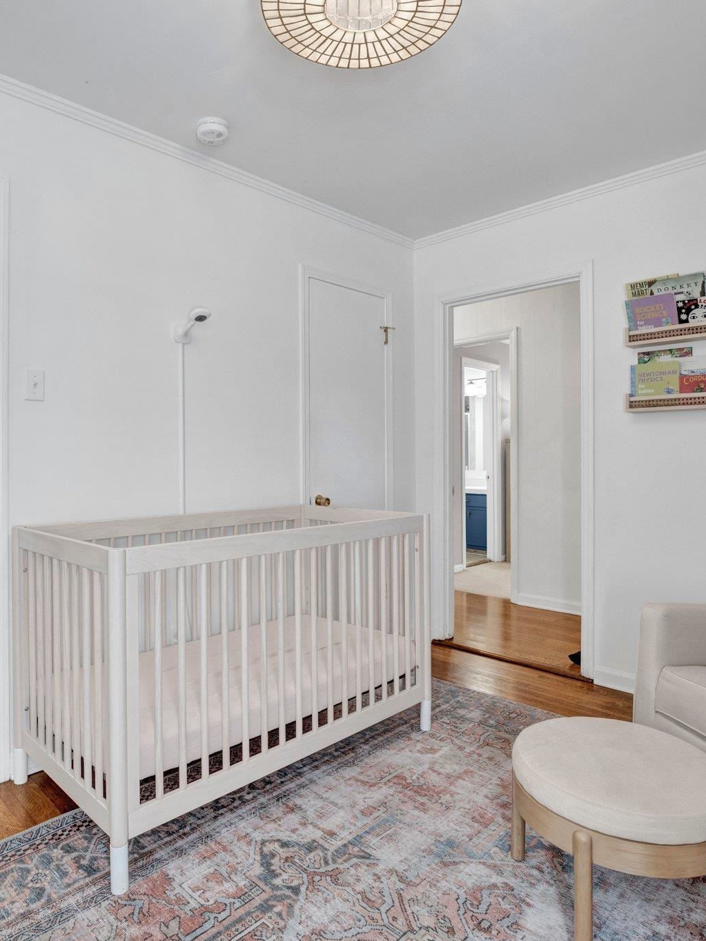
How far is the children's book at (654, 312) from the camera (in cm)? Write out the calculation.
Edges: (627, 315), (676, 309)
Actual span: about 21.1 cm
Apparent span = sqrt((676 - 627)^2 + (315 - 309)^2) = 49 px
Focal length: about 630 px
Depth = focal length * actual span / apparent span = 630 * 21.1 / 49 = 271.3 cm
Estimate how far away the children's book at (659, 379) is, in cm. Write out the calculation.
Edges: (632, 376), (679, 376)
Actual span: about 20.2 cm
Apparent span = 679 - 632 = 47 px
Depth = focal length * actual span / apparent span = 630 * 20.2 / 47 = 270.8 cm
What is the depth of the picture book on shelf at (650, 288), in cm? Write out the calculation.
Edges: (625, 289), (680, 282)
Actual span: about 24.5 cm
Apparent span = sqrt((680 - 625)^2 + (289 - 282)^2) = 55 px
Depth = focal length * actual span / apparent span = 630 * 24.5 / 55 = 280.6 cm
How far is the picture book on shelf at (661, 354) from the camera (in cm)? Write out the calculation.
Edges: (636, 358), (693, 350)
Actual span: about 24.7 cm
Apparent span = sqrt((693 - 636)^2 + (358 - 350)^2) = 58 px
Depth = focal length * actual span / apparent span = 630 * 24.7 / 58 = 268.3 cm
